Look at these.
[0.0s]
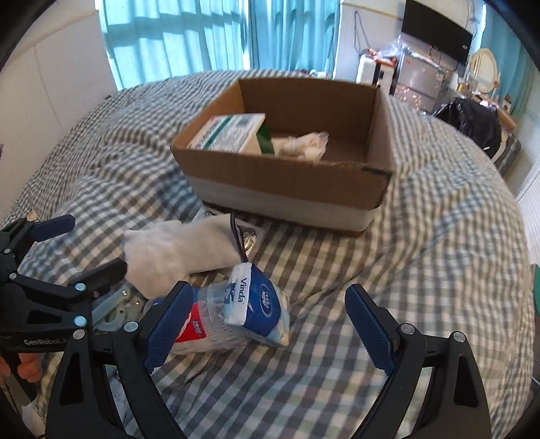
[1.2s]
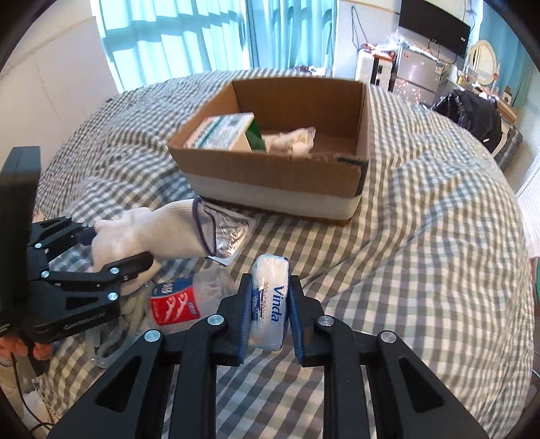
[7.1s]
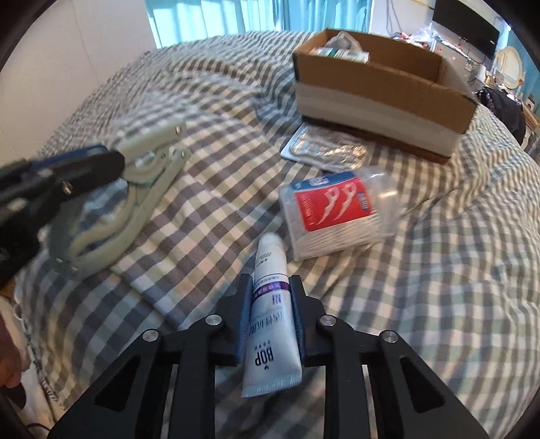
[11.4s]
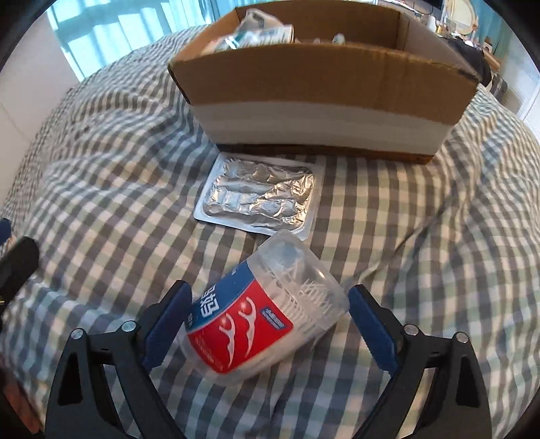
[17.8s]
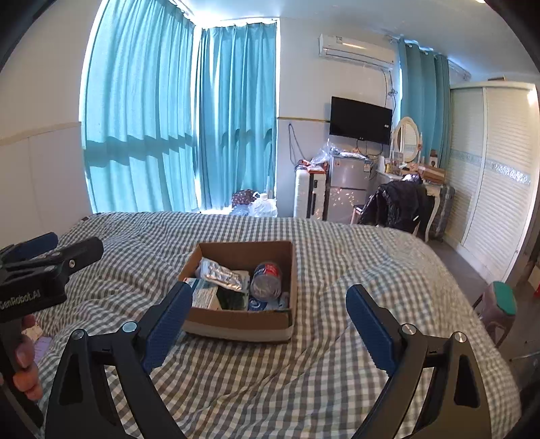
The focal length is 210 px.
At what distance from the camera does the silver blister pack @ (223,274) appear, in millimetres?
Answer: 388 millimetres
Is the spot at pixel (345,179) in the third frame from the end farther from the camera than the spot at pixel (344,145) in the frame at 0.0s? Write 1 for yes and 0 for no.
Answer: 0
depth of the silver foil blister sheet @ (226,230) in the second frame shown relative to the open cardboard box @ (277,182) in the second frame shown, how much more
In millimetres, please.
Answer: 53 millimetres
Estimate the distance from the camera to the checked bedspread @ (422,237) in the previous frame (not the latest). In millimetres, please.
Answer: 127 millimetres
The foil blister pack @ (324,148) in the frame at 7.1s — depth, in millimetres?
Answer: 216 millimetres
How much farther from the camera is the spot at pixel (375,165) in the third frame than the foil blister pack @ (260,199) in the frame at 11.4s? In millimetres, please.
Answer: 45 millimetres
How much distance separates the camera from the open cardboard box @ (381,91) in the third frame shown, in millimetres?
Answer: 156 millimetres
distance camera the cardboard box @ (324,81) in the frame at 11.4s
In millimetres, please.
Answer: 97 millimetres
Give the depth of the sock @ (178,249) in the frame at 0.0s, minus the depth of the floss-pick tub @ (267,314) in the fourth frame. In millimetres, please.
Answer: 98 millimetres
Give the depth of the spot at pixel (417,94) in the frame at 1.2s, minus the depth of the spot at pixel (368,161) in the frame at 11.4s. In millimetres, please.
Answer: 961 millimetres
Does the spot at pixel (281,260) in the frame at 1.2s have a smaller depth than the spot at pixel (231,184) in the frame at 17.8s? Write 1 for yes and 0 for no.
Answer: 1
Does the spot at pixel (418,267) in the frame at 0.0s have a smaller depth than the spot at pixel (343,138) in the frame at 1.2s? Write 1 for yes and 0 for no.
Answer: 1
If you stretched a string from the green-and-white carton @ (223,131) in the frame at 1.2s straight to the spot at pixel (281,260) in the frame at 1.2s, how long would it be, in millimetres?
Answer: 176 millimetres
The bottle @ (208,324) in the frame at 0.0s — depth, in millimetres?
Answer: 145 millimetres
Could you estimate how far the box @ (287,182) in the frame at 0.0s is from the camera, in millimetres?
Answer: 174 millimetres
